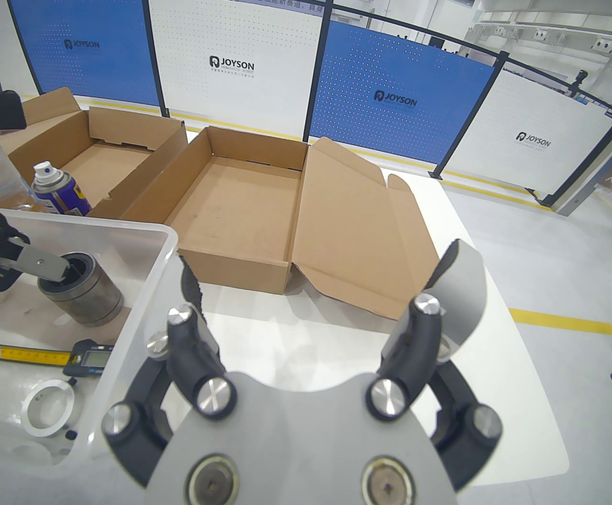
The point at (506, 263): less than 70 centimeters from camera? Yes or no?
No.
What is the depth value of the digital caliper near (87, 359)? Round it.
Approximately 21 centimeters.
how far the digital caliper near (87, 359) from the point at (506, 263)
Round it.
Approximately 220 centimeters.
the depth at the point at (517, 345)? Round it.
Approximately 31 centimeters.
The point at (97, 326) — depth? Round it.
Approximately 24 centimeters.
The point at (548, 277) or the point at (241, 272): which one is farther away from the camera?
The point at (548, 277).
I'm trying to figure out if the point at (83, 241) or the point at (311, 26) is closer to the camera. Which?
The point at (83, 241).
